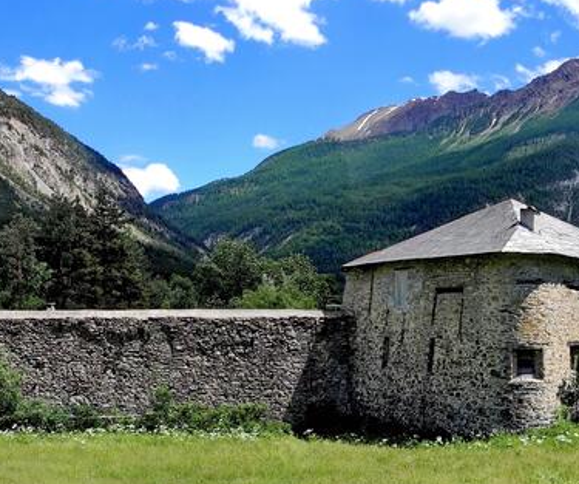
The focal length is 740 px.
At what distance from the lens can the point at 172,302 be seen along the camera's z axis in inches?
2397

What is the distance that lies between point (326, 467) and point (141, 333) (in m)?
9.24

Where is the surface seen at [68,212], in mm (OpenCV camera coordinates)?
(-15047, -1985, 50200)

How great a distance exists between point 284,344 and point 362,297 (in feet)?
10.1

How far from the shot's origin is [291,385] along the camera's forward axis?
23977mm

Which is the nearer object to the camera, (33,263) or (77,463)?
(77,463)

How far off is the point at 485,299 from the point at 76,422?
13511 millimetres

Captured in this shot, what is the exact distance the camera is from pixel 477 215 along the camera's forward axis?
24.7 meters

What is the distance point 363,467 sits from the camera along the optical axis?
1750 centimetres

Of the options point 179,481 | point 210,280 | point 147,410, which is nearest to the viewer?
point 179,481

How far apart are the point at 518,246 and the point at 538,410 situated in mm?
4484

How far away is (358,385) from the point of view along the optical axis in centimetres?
2433

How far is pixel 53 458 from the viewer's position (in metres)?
19.1

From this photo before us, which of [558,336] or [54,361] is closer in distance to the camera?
[558,336]

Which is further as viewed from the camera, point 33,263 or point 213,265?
point 213,265

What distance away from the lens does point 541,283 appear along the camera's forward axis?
20659mm

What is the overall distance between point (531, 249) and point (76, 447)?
13.7 meters

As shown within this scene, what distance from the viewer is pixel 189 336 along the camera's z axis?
2420 centimetres

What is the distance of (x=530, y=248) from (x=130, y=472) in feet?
39.7

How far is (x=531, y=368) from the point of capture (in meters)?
20.5

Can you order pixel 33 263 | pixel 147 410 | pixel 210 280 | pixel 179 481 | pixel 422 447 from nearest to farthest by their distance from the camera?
pixel 179 481, pixel 422 447, pixel 147 410, pixel 33 263, pixel 210 280

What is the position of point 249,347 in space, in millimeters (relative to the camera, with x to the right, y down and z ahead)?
(-1317, 3450, 24093)

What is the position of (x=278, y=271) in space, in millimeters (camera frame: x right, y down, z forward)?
(-1140, 3101, 77367)
